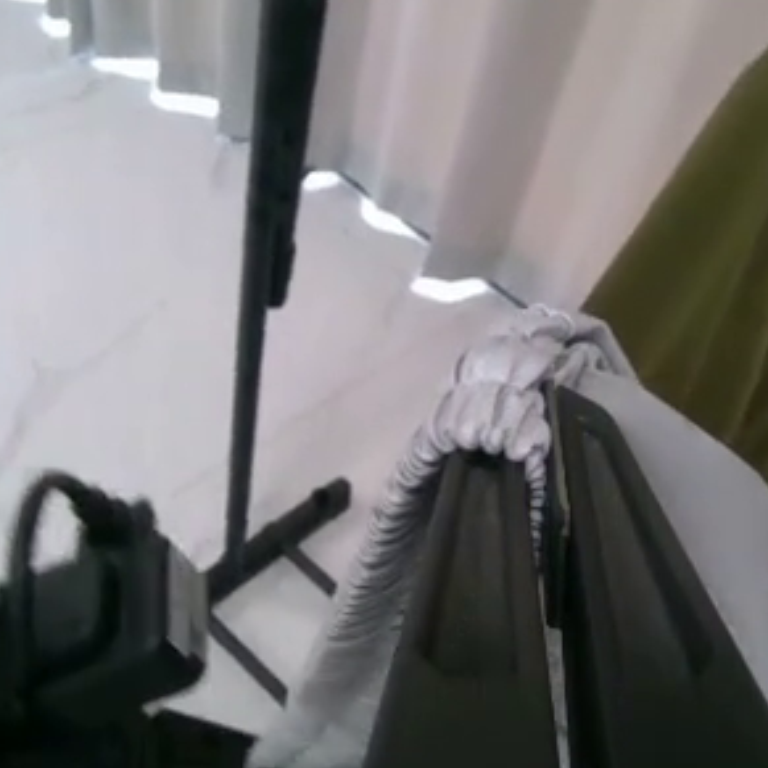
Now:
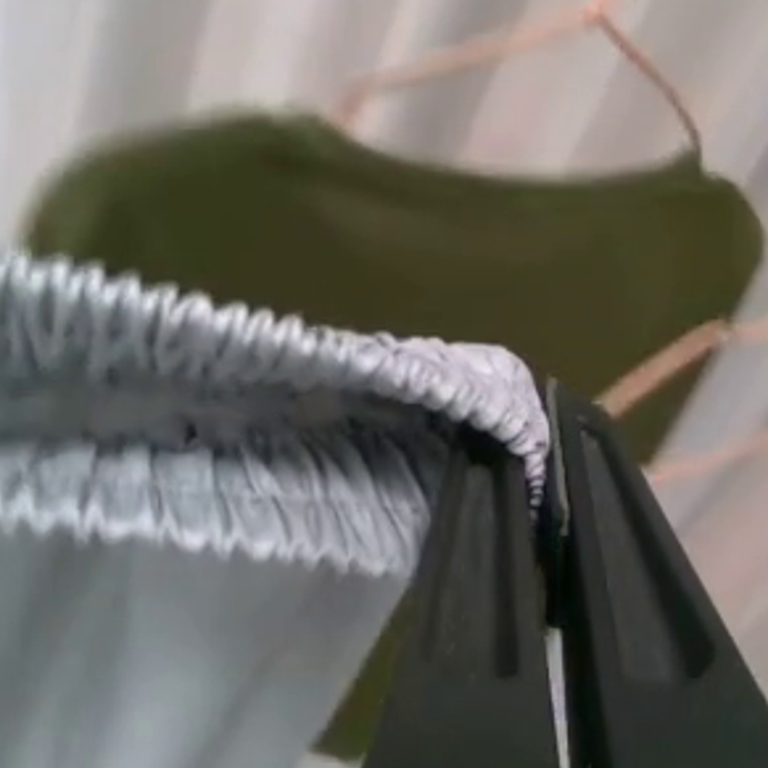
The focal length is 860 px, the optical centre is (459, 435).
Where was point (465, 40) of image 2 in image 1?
out of view
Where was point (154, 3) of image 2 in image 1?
out of view
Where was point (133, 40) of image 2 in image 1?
out of view
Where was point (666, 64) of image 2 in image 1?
out of view
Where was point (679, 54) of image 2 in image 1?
out of view
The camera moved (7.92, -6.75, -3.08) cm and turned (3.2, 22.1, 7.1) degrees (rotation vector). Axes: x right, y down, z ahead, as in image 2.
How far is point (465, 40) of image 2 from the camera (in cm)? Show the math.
In image 1: out of view, so can't triangulate
Depth ~ 105.3 cm
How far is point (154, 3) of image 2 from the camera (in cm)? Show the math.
In image 1: out of view, so can't triangulate
Depth ~ 112.0 cm
